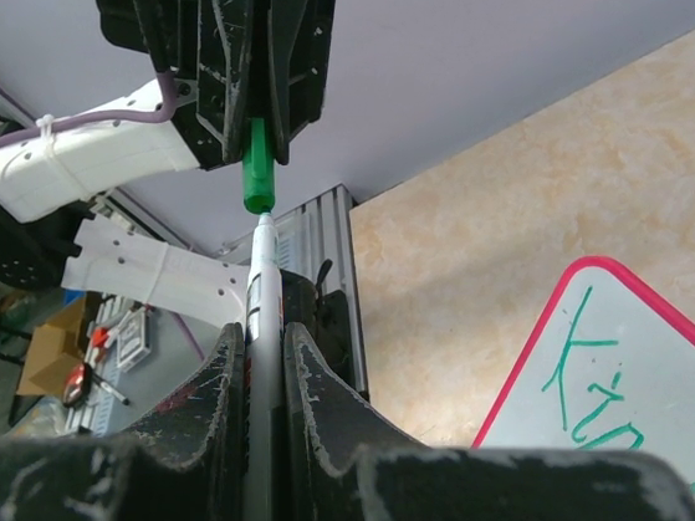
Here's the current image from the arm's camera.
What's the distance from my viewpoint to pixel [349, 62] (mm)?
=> 704 millimeters
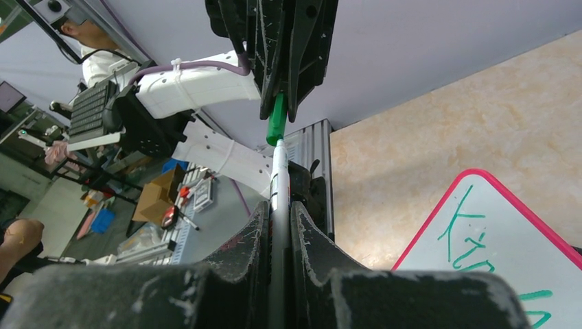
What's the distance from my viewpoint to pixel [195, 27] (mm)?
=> 659 millimeters
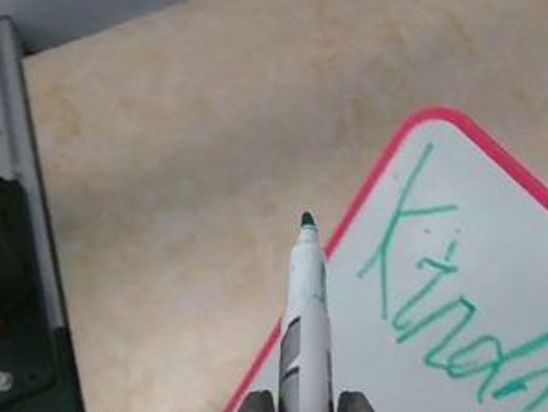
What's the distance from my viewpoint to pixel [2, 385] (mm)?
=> 584 millimeters
